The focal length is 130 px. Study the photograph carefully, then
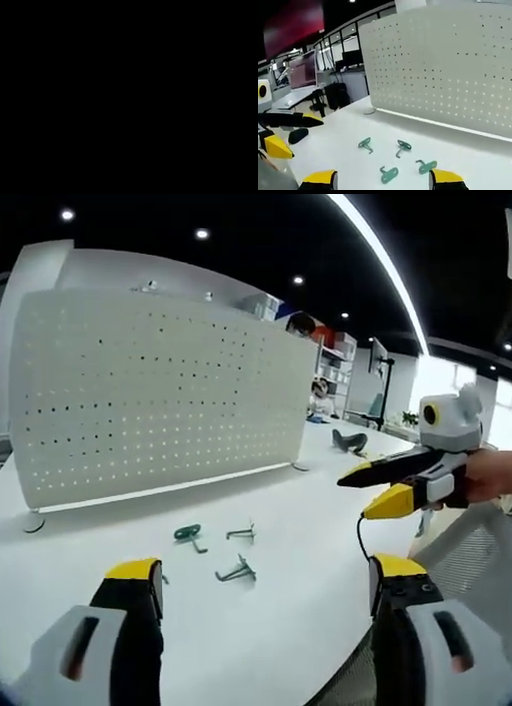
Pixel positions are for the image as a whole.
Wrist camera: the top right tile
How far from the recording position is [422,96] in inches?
16.74

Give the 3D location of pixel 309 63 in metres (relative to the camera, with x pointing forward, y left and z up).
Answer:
(0.733, 0.474, 0.212)

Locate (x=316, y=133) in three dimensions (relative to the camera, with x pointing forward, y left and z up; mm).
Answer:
(464, 274, -147)

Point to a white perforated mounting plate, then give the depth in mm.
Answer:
[463,67], 306 mm

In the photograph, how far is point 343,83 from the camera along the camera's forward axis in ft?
8.50

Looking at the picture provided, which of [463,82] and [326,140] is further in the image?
[326,140]

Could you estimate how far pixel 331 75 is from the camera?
9.720 ft

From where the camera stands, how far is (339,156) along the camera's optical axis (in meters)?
0.33

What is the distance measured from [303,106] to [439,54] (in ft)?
12.87

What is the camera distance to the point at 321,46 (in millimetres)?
5633

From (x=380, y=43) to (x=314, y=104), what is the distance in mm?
3292

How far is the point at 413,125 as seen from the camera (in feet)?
1.43

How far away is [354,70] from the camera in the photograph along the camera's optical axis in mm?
2571

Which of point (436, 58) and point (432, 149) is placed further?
point (436, 58)

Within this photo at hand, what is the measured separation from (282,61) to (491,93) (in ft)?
20.00

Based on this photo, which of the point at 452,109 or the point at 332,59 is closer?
the point at 452,109

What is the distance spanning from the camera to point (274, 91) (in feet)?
9.94

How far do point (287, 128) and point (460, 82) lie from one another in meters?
0.44
